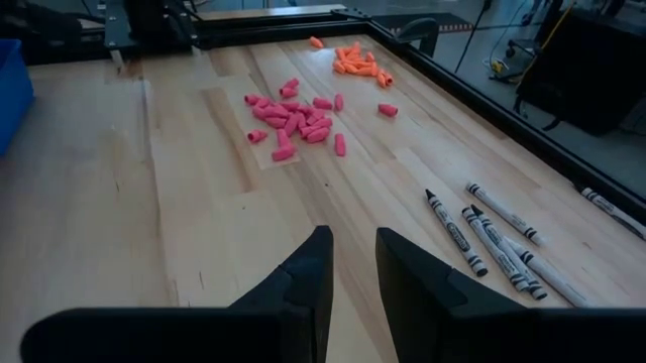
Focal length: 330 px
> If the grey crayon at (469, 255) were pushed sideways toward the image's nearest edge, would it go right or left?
right
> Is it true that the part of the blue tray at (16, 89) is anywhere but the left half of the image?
no
